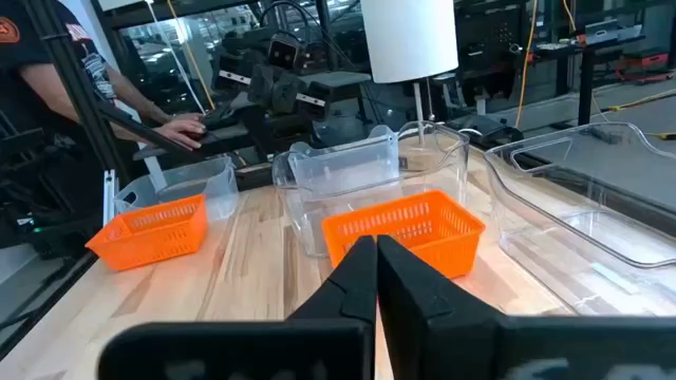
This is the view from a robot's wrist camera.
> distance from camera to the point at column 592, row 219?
Approximately 40.4 cm.
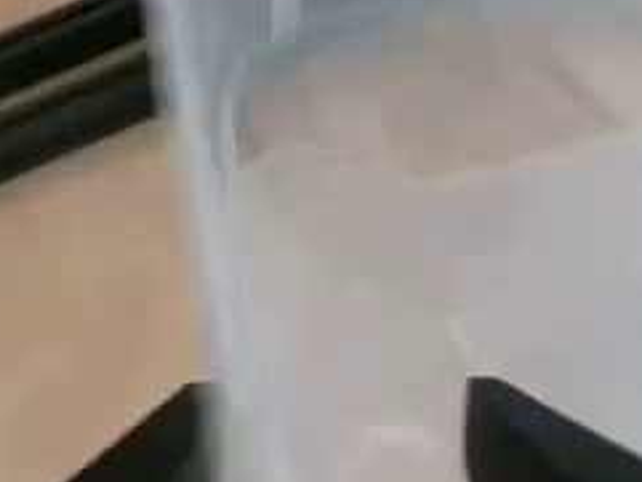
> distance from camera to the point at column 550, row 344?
Approximately 25.1 cm.
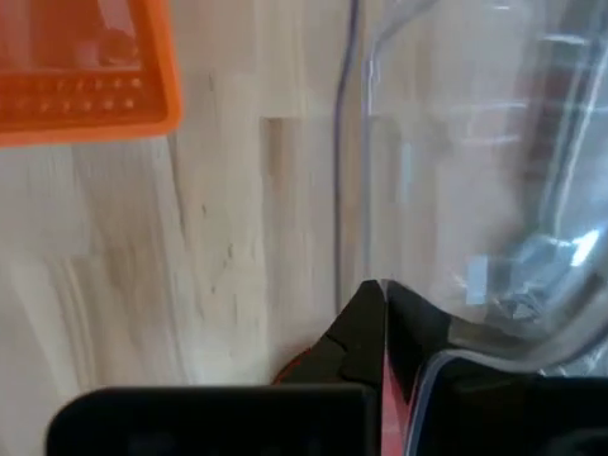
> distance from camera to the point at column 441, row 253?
Approximately 29.1 cm.
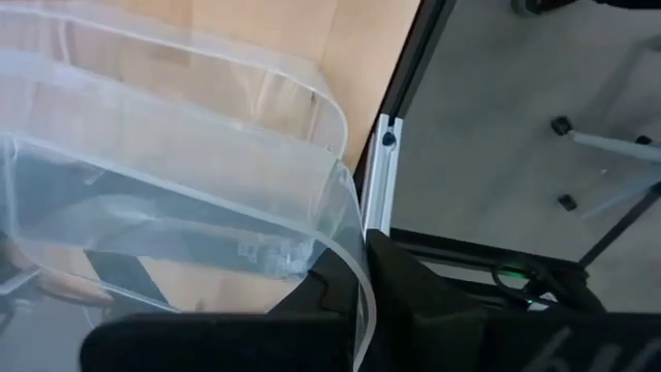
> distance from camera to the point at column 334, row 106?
Approximately 26.4 cm.
